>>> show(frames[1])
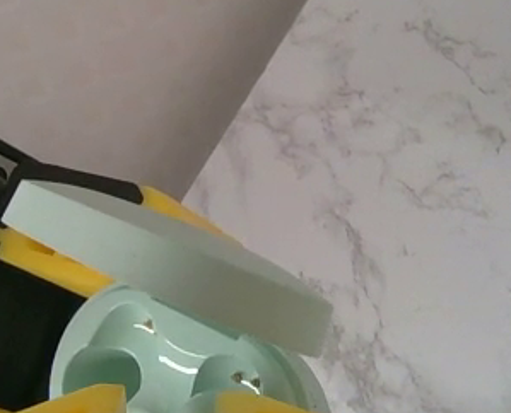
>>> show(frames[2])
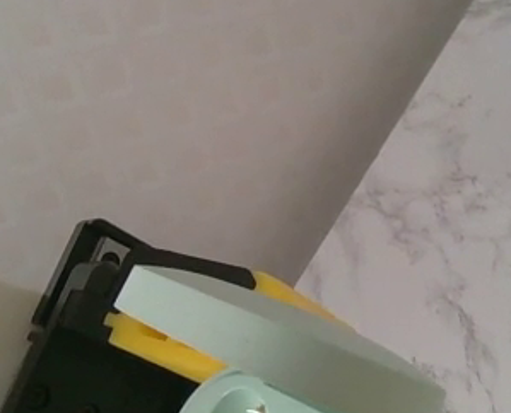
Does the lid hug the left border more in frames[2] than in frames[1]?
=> no
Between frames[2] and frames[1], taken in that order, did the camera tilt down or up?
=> down
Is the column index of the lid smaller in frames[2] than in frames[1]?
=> no
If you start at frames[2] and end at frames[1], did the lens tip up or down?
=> down
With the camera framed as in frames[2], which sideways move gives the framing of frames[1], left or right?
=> right
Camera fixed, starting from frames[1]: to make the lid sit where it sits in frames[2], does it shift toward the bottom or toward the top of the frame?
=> toward the bottom
